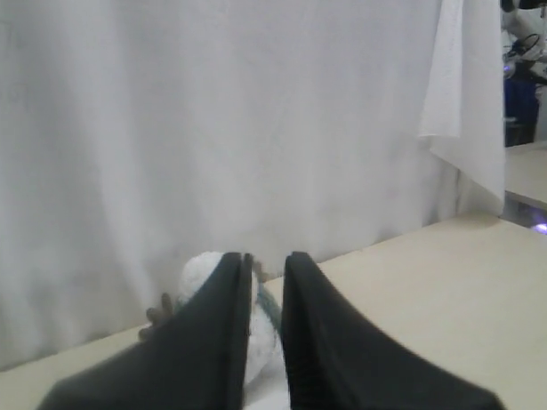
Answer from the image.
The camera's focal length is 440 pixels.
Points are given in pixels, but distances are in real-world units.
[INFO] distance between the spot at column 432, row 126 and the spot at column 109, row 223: 73.0cm.
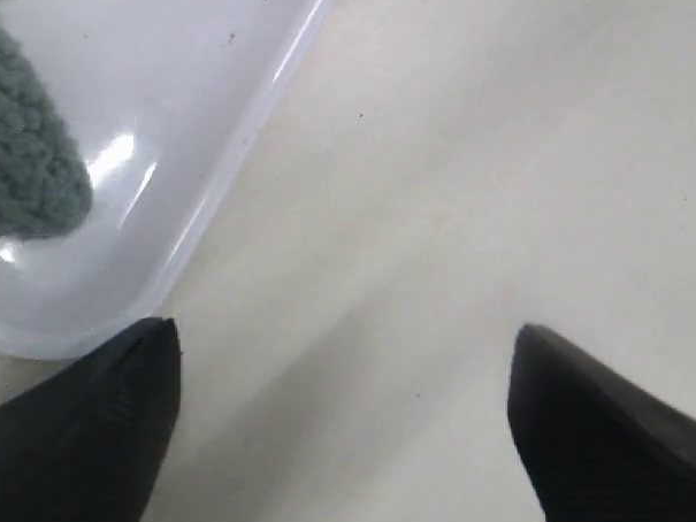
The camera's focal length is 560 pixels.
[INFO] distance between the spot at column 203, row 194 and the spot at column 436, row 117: 9.0cm.
